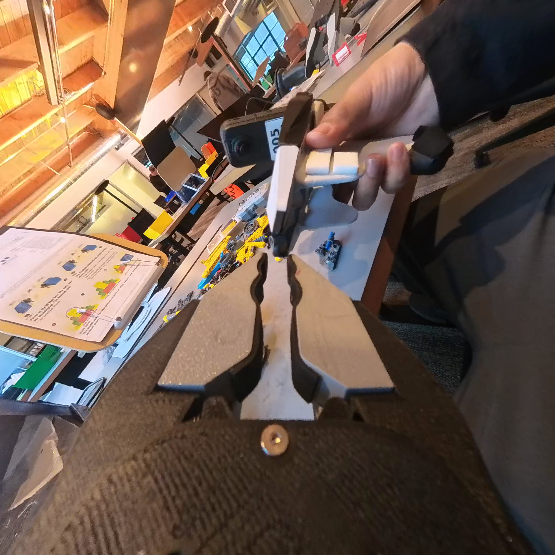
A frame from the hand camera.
1. How far is the small grey-and-blue assembly seen at (328,251) from me, looking through this camera?
Approximately 10.6 in.
2. What distance is the table seen at (366,270) from the camera at?
About 8.4 in.
3. Can you tell how far point (453,90) is from the camera?
I'd say 7.2 in.
